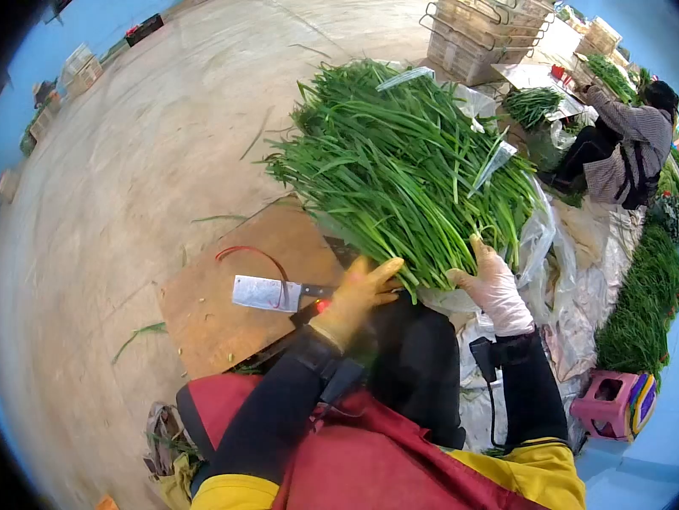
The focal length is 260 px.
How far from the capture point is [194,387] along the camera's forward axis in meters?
0.400

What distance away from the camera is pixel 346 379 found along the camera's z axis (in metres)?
0.311

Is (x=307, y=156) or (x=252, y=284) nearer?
(x=307, y=156)

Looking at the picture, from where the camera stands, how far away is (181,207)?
0.978 m

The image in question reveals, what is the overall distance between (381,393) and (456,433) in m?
0.188

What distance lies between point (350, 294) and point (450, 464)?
0.266 metres

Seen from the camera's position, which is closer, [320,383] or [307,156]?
[320,383]

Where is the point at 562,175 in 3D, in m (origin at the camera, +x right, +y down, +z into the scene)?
(1.087, -0.401, 0.891)

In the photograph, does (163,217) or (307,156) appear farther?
(163,217)

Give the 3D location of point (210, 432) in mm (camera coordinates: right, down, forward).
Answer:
(-235, 307, 339)

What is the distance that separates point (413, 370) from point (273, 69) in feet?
5.208

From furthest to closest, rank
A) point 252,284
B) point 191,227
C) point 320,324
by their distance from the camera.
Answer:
point 191,227 → point 252,284 → point 320,324

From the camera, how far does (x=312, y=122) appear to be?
0.532 meters

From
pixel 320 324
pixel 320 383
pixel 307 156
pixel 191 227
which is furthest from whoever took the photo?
pixel 191 227

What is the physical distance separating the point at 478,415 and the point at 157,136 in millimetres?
2003

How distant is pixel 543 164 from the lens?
885 millimetres

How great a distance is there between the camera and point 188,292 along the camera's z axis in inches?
23.53

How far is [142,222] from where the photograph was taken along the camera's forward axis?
92.5cm

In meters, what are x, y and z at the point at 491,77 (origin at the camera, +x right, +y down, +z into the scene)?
(0.944, -1.145, 1.171)

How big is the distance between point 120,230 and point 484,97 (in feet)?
4.786

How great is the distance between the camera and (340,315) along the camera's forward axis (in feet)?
1.184

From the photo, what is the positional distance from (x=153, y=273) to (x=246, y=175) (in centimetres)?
56.5

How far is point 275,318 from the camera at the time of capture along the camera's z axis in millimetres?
575
